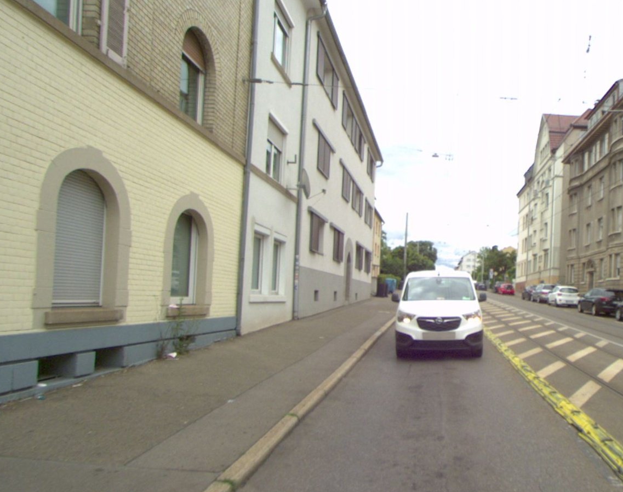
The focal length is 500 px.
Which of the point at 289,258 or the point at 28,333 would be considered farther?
the point at 289,258

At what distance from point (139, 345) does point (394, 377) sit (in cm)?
397

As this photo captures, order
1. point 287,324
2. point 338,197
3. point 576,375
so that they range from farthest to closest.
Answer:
point 338,197 > point 287,324 > point 576,375

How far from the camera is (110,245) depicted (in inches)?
298

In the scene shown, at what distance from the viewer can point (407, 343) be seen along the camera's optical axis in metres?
9.27

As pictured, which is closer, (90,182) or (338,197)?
(90,182)

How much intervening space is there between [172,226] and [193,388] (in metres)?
2.81

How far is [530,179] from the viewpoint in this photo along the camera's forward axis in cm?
6637

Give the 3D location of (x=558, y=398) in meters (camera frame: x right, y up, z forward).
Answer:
(3.95, -2.42, 7.15)

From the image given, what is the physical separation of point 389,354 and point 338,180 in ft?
36.8

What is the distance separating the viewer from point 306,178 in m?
14.7

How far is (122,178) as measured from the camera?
25.5ft

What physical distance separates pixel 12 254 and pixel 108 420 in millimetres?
1982

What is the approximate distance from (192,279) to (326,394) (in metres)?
4.08

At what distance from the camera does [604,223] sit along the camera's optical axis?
34.4m

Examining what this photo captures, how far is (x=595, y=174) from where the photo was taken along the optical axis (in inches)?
1467

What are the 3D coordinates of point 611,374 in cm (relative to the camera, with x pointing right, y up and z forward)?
(634, -269, 924)

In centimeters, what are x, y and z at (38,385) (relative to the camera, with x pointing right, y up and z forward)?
(-311, -169, 673)

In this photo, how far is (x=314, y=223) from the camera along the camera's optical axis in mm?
17064

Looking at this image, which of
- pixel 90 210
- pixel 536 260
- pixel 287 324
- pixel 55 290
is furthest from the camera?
pixel 536 260

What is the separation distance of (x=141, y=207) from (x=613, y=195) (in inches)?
1307

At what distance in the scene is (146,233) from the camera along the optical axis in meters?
8.34
